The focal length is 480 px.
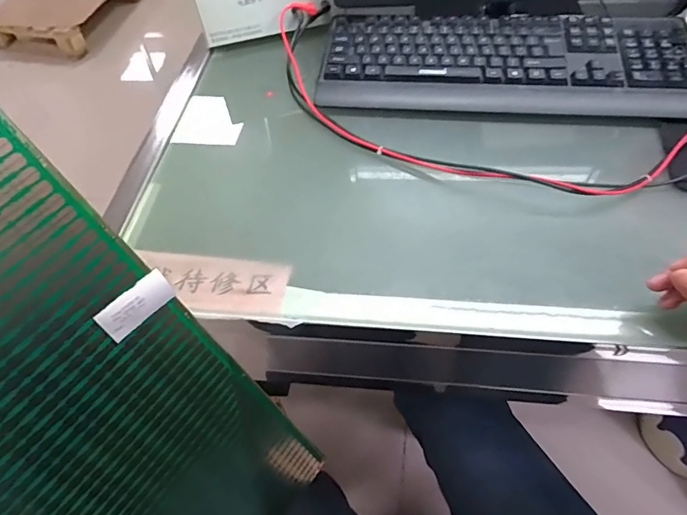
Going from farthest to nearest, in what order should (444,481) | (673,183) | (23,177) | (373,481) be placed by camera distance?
(373,481), (444,481), (673,183), (23,177)

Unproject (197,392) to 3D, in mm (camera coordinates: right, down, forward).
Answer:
(-132, 123, 438)

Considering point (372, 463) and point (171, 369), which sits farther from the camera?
point (372, 463)

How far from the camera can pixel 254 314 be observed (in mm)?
432

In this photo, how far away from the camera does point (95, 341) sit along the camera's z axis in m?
0.357

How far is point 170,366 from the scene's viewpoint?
41.0 centimetres

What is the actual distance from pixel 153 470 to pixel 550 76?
579 millimetres

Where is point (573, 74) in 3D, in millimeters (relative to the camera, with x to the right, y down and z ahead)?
(263, -209, 551)

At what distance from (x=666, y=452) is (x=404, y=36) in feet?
2.953

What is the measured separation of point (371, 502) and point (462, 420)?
539 mm

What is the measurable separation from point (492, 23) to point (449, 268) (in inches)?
13.15

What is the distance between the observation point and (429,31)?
60.9 cm

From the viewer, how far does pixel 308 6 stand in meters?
0.664

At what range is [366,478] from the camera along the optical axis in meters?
1.015

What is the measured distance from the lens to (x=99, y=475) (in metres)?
0.385

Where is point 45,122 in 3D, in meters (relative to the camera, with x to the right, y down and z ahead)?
(-1.390, -0.628, 2.257)

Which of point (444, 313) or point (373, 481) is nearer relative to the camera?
point (444, 313)

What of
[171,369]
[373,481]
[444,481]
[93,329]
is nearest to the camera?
[93,329]

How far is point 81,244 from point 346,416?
811 mm

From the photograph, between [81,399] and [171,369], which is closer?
[81,399]

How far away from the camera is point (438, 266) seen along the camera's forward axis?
1.652 feet

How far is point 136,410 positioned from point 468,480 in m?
0.373

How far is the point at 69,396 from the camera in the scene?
0.352 m
